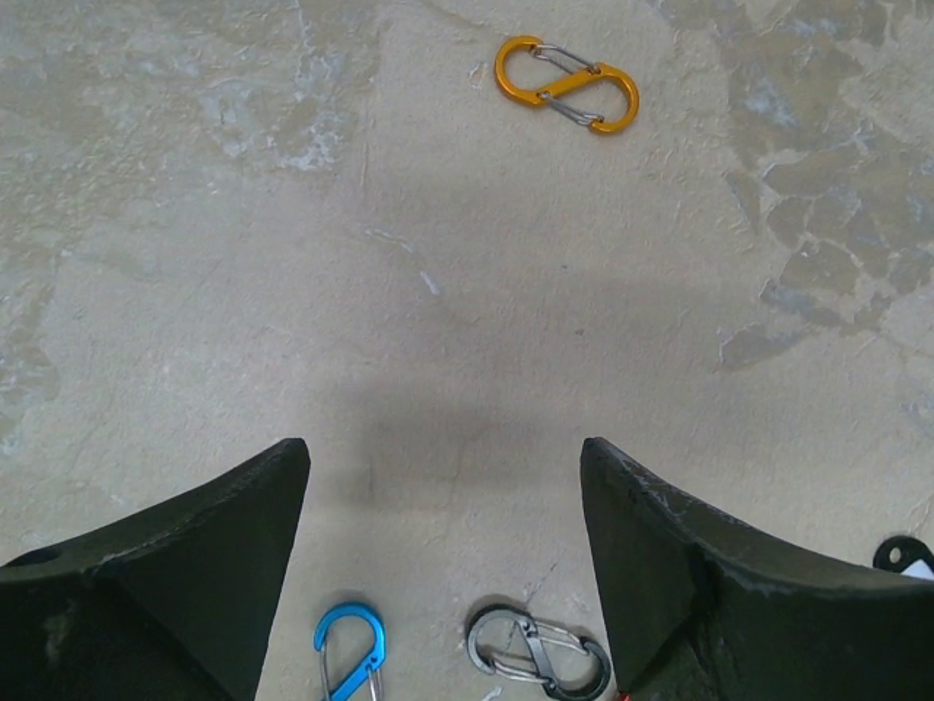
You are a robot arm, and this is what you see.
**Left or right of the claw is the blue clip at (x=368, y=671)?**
Left.

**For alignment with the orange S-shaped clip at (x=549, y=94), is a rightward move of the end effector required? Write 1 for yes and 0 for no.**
1

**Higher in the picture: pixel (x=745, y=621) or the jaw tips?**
The jaw tips.

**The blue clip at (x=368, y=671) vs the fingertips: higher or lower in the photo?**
Lower.

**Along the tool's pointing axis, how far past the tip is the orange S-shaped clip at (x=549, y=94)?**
Roughly 4.4 inches.

